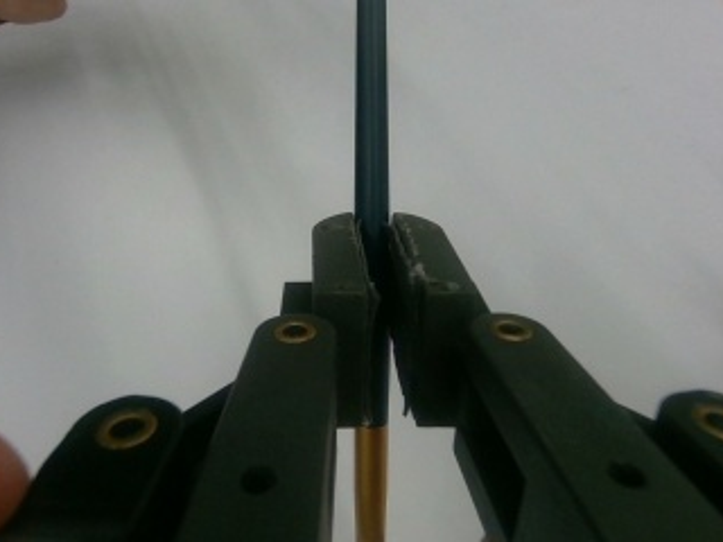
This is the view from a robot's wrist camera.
I want to know how far the surface at column 434, row 240 is from the camera. Measure in cm. A rough figure will do. Number only. Answer: 10
The surface at column 163, row 430 is how far from the camera (cm)? A rough figure will do. Number only. Answer: 6
Need the closer of the surface at column 39, row 150 and the surface at column 321, row 355 to the camera. Answer: surface at column 321, row 355
Guess how far the surface at column 220, row 403 is from the lens. Measure in cm. A rough figure will do. Number only. Answer: 7
Find the distance between the surface at column 434, row 240 and the surface at column 265, row 339. Measure in cm. A rough figure will do. Number only. Answer: 4
Which is further off, the surface at column 265, row 339 or the surface at column 468, row 229? Answer: surface at column 468, row 229
How distant is the surface at column 468, row 229 from the surface at column 163, row 430 (cm)? A rough figure will do. Number only. Answer: 19
